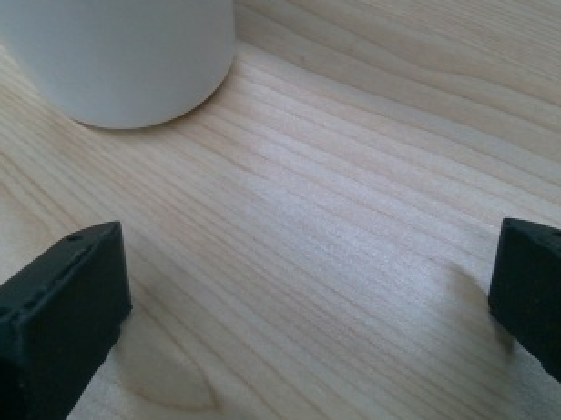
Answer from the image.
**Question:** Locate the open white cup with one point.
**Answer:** (108, 51)

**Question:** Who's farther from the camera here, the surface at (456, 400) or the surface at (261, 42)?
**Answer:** surface at (261, 42)

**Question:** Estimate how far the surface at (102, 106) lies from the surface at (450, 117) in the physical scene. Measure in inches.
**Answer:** 4.2

